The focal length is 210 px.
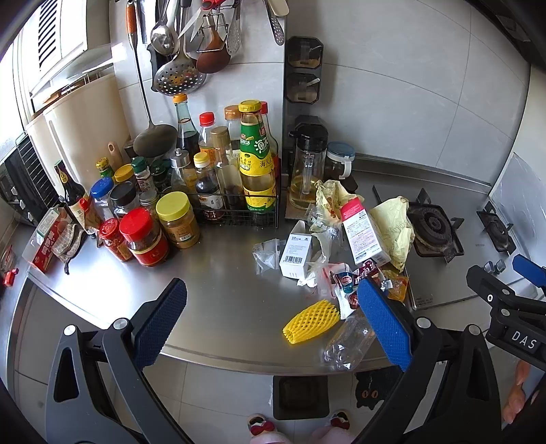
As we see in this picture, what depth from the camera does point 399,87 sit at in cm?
43.8

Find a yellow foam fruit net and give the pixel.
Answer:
(312, 321)

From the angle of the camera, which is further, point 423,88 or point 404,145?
point 404,145

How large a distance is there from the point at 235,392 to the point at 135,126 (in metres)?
1.181

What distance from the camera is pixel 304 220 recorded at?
1.544ft

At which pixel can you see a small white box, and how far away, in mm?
[296,252], 370 mm

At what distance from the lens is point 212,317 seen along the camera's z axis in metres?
0.330

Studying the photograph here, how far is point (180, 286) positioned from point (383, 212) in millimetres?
453

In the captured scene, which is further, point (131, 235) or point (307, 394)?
point (307, 394)

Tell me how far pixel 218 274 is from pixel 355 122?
55.5 cm

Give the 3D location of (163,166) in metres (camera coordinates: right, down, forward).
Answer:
(-0.275, -0.134, 0.467)

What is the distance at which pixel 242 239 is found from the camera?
451 mm

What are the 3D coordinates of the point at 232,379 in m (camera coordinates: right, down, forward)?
(-0.202, 0.807, 0.824)

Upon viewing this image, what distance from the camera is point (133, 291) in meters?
0.349

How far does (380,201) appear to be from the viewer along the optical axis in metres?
0.528

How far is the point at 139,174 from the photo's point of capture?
0.390 metres

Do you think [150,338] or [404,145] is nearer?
[150,338]

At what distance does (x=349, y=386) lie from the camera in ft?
2.552

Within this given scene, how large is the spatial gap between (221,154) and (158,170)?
0.701 feet
